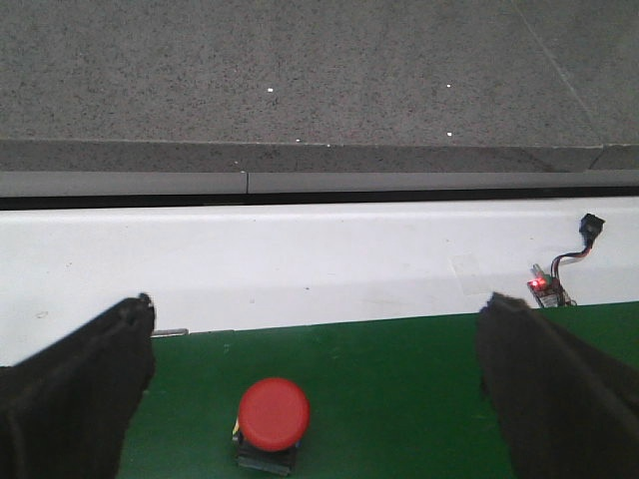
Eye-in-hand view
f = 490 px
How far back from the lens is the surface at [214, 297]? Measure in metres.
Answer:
about 0.452 m
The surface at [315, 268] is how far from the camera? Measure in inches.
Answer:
about 19.2 in
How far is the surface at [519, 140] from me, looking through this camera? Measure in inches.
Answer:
about 19.9 in
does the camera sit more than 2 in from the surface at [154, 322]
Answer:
yes
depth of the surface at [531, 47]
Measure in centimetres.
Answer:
about 62.3 cm
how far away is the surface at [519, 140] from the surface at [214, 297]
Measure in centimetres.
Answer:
about 34.3 cm
